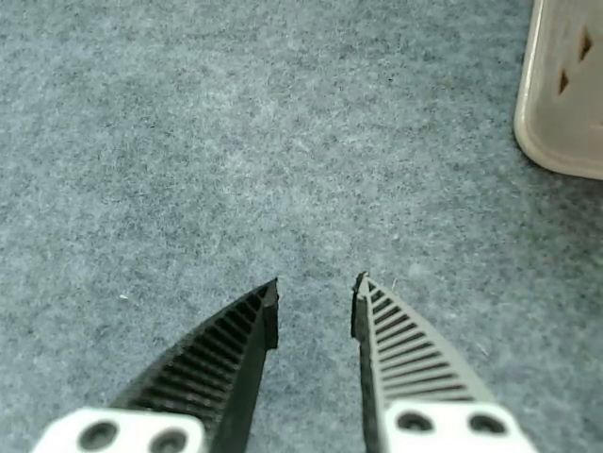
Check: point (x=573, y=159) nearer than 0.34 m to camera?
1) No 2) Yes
2)
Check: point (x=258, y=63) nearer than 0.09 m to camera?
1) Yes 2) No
2)
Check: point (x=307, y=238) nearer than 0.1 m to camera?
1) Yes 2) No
2)
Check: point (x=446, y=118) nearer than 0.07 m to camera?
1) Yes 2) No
2)
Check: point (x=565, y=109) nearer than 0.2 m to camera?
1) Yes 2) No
1)
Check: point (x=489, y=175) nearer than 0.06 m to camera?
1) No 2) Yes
1)
